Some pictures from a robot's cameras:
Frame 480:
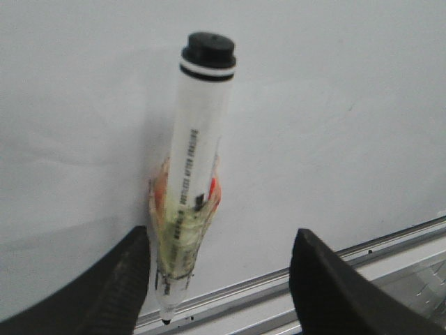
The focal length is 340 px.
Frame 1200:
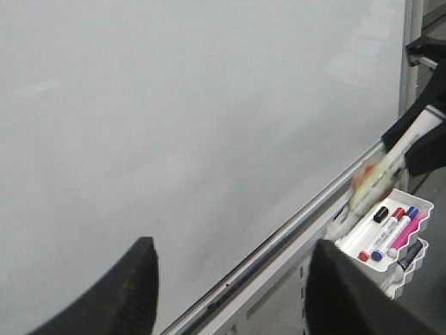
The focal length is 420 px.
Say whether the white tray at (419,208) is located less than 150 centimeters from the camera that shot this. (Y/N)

Y

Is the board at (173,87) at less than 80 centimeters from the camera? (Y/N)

Y

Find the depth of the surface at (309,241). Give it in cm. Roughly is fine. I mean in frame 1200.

58 centimeters

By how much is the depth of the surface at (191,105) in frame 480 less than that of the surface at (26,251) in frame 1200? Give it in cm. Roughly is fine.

18 centimeters

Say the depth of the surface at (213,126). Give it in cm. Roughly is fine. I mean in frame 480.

11 centimeters

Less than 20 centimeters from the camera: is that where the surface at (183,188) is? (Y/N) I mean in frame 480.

Y

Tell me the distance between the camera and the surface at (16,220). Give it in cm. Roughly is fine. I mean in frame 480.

12 centimeters

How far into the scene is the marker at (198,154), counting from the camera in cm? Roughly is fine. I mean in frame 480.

11 centimeters

